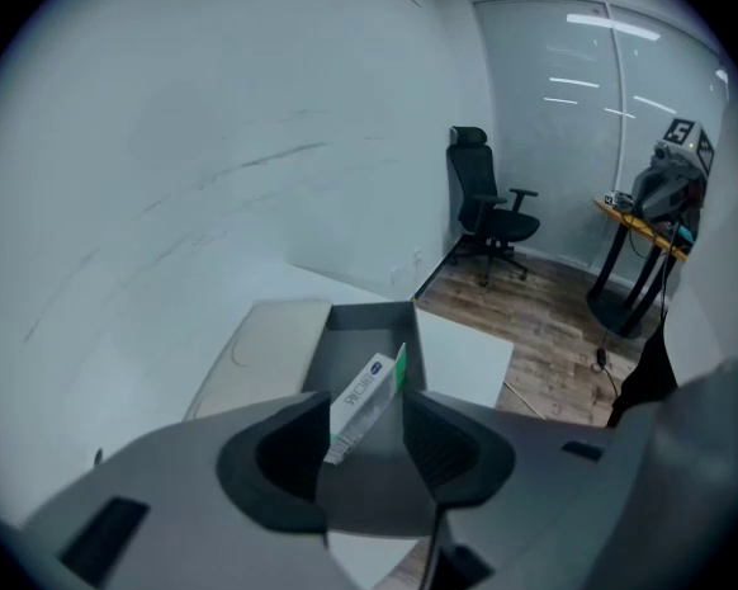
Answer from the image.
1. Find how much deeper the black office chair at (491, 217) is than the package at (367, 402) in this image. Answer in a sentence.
The black office chair at (491, 217) is 43.5 inches farther back.
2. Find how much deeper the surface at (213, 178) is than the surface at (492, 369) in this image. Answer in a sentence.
The surface at (213, 178) is 5.1 inches farther back.
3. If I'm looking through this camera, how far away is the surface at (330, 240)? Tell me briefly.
Roughly 25.0 inches from the viewpoint.
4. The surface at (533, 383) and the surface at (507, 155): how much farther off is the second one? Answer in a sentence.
The gap is 17.1 inches.
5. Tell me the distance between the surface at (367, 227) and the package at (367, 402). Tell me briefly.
Around 28.2 inches, point to point.
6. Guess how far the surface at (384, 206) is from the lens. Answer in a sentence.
The camera is 31.5 inches from the surface at (384, 206).
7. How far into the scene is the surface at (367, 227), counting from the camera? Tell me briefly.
Close to 29.8 inches.
